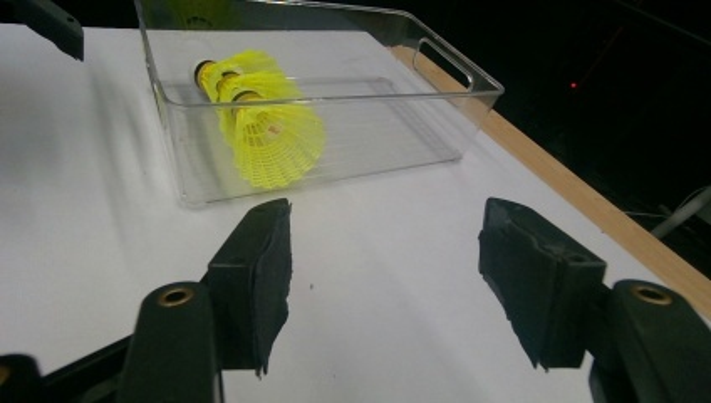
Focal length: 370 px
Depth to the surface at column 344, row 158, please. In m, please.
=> 0.273 m
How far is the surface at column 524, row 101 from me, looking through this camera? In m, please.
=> 1.375 m
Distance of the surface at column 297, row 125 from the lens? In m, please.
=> 0.227 m
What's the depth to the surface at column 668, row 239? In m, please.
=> 1.424 m
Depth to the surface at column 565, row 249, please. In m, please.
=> 0.071 m
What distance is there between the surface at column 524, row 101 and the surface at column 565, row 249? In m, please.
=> 1.486 m
